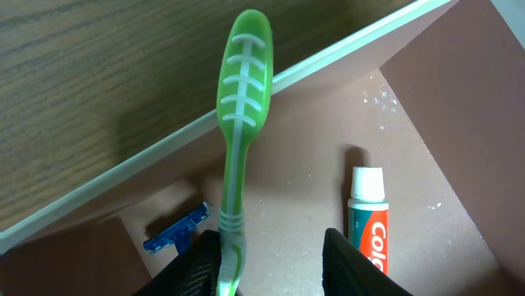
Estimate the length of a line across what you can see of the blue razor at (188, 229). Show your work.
Actual span: about 3.7 cm
Opposite edges: (155, 252), (208, 216)
Apparent span = sqrt((208 - 155)^2 + (252 - 216)^2) = 64 px
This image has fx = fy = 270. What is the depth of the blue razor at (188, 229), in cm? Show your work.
Depth = focal length * actual span / apparent span = 270 * 3.7 / 64 = 15.6 cm
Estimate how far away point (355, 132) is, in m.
0.17
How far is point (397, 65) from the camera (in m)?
0.16
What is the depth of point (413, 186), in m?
0.17
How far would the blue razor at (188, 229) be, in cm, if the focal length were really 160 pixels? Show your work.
Depth = focal length * actual span / apparent span = 160 * 3.7 / 64 = 9.2 cm
